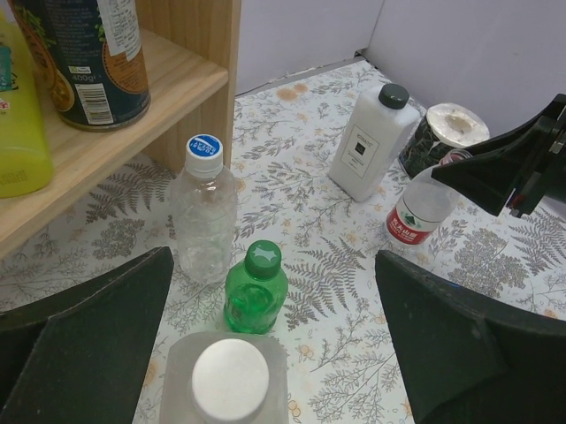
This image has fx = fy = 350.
Operator: Turning the photo upside down by flipping it top to bottom, on which side would the dark round container at [83, 41] appear, left or right?
Robot: left
Operator: After exchanging the positions of the white cap at [231, 371] and the small green bottle at [256, 282], would the camera see the small green bottle at [256, 282] as the nearer of the two?
Robot: yes
Operator: Reading the scene right to left like a line of text, which comes first, the opaque white bottle at [382, 121] or the white cap at [231, 371]?
Robot: the opaque white bottle
Operator: If a wiper moved leftward across the whole photo, which would it pass later, the small green bottle at [256, 282] or the opaque white bottle at [382, 121]?
Robot: the small green bottle
Operator: In a top-to-bottom list of what's in the photo, would the small green bottle at [256, 282] be placed ahead of the white cap at [231, 371]?
Robot: yes
Operator: If this photo were printed as a transparency, would the dark round container at [83, 41] appear on the left or right when viewed face-down?
Robot: right
